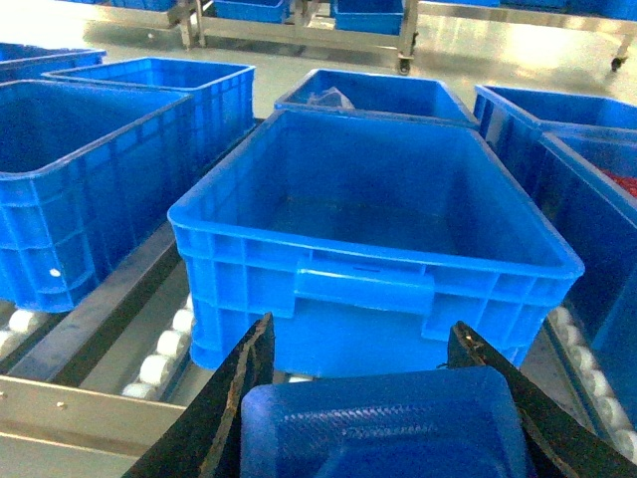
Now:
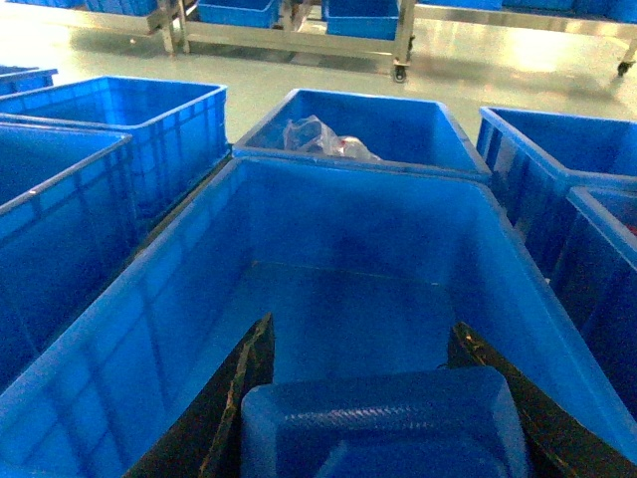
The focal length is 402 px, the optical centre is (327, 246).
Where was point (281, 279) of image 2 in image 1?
[311, 209]
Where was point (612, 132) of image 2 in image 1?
[591, 106]
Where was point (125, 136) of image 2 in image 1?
[188, 95]
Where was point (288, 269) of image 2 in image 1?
[316, 203]
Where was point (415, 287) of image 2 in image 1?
[419, 216]
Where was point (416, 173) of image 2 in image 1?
[420, 122]
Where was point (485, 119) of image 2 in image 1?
[479, 95]
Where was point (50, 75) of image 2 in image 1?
[100, 56]
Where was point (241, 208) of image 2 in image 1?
[282, 149]
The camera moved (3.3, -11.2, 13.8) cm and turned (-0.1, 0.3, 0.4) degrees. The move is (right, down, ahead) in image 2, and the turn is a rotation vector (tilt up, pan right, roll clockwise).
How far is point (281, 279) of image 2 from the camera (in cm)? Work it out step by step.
Same point in image 1: (311, 209)
Lens distortion: small
Corrected for the turn = (311, 209) rotated by (0.1, -0.3, -0.4) degrees = (309, 208)
Parallax in y = 208 - 279 = -71 px
Pixels from centre = 208 - 246 = -38 px
Depth = (focal length * move down - pixels from centre * move ahead) / parallax = (402 * (-11.2) - (-38) * 13.8) / (-71) = (-4502.4 - (-524.4)) / (-71) = -3978 / (-71) = 56.0 cm
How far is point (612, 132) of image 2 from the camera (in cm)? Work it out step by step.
Same point in image 1: (591, 106)
Lens distortion: small
Corrected for the turn = (591, 106) rotated by (0.1, -0.3, -0.4) degrees = (587, 104)
Parallax in y = 104 - 132 = -28 px
Pixels from centre = 104 - 246 = -142 px
Depth = (focal length * move down - pixels from centre * move ahead) / parallax = (402 * (-11.2) - (-142) * 13.8) / (-28) = (-4502.4 - (-1959.6)) / (-28) = -2542.8 / (-28) = 90.8 cm
